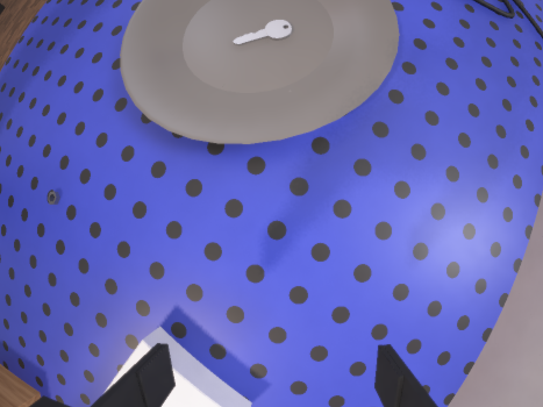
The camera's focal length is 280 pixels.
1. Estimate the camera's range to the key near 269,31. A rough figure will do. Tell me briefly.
I'd say 18 centimetres.
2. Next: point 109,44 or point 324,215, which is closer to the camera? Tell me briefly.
Should be point 324,215.
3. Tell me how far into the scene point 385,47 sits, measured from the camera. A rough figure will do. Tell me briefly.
15 centimetres from the camera.
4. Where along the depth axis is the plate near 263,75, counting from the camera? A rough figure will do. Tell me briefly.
The camera is 18 centimetres from the plate near 263,75.
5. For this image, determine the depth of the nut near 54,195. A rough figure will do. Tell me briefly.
Approximately 18 centimetres.
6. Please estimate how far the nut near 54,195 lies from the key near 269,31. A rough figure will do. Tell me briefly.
Looks like 20 centimetres.
